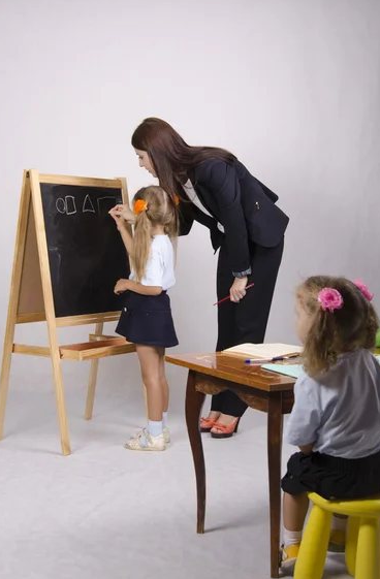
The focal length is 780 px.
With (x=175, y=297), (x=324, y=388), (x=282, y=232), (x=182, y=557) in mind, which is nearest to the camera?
(x=324, y=388)

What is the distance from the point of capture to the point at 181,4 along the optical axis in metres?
4.80

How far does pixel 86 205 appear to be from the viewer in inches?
151

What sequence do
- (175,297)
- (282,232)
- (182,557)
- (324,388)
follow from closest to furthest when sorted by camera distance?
(324,388) < (182,557) < (282,232) < (175,297)

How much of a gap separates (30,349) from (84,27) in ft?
7.09

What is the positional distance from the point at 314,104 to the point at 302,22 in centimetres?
51

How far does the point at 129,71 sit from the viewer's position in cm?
477

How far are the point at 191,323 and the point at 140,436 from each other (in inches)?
57.0

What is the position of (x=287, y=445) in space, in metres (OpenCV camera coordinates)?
(0.45, 0.72, 3.62)

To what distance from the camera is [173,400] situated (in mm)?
4701

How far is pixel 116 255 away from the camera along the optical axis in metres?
3.98

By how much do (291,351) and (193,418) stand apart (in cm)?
38

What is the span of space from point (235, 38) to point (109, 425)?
2501 mm

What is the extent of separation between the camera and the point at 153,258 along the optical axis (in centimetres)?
351

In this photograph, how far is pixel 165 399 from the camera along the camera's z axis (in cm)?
365

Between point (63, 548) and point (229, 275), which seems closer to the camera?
point (63, 548)

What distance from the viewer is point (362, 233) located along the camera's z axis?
5.16 m

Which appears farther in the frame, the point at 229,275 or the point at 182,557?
the point at 229,275

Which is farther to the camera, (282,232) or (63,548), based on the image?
(282,232)

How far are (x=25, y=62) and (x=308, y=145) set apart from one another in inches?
71.7

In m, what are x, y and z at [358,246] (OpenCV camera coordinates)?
(1.12, -0.29, 5.16)

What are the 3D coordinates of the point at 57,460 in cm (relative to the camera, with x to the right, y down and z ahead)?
(-58, 75, 340)

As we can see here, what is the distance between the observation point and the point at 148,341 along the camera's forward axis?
3561mm
